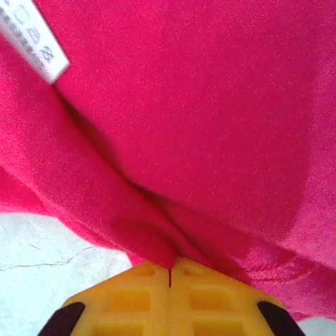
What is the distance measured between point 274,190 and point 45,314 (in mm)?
123

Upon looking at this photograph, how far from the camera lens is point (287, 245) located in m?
0.086

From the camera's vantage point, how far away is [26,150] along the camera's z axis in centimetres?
8.2

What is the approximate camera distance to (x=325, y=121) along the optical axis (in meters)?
0.075

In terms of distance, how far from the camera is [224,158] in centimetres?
8.3

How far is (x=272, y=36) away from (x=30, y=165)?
0.077 meters

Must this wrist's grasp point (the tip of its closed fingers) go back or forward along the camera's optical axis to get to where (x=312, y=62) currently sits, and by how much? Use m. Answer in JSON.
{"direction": "back", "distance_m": 0.022}

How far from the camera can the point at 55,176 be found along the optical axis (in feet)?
0.276

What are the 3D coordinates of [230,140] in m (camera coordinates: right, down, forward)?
(0.019, -0.008, 0.082)

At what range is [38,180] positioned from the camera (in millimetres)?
84

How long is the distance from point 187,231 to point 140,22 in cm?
6.5

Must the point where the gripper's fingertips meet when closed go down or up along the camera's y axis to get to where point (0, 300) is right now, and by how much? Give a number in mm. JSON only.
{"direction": "down", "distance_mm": 33}

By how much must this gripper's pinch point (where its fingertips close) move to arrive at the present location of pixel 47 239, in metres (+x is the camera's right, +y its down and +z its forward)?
(-0.054, -0.004, 0.027)

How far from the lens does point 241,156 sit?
0.082 m

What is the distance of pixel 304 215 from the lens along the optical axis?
82 mm

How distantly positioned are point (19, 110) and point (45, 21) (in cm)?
2.7

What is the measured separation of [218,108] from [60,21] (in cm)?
5.2

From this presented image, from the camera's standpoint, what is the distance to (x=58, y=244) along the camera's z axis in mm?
119

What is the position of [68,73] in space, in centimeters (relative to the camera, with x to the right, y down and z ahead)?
(-3.0, -2.9, 8.4)

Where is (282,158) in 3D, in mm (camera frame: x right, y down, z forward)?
(33, -3, 80)

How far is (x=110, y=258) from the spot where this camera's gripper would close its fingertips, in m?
0.030

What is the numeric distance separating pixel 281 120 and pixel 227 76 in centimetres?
2.0
